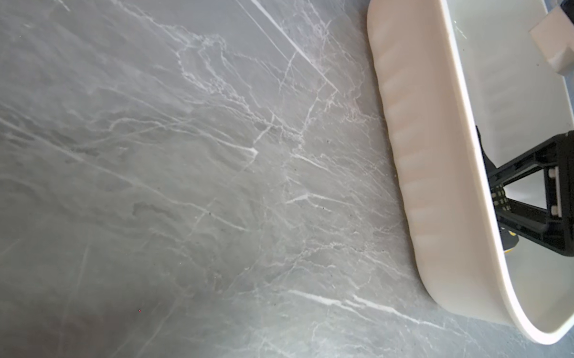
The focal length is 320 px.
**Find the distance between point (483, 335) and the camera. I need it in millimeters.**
212

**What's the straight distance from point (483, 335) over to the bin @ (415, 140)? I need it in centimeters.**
15.3

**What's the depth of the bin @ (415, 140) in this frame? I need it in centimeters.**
18.2

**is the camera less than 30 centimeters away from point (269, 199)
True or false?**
true

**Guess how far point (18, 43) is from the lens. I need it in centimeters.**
13.3

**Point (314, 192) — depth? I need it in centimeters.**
17.3

